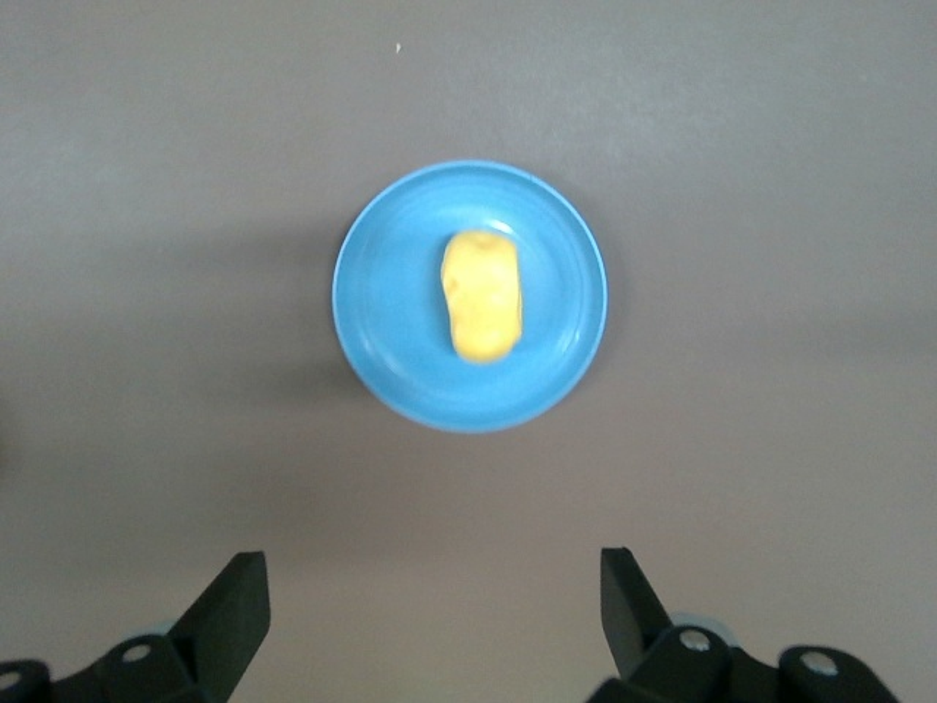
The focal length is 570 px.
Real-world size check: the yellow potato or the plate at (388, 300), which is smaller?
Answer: The yellow potato.
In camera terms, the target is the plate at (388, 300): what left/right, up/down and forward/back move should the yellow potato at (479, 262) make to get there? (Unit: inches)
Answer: 2.7 in to the left; 0.9 in down; 1.7 in forward.
